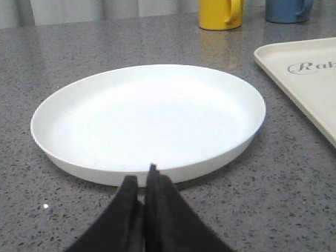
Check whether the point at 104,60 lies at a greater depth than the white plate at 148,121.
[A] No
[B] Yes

B

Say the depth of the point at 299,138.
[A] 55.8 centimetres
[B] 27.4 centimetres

B

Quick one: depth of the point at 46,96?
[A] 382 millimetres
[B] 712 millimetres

A

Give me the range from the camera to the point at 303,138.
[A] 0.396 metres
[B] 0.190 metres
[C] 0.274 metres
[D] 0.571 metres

C

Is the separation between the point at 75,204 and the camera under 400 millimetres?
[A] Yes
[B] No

A

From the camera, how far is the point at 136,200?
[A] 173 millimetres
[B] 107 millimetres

B

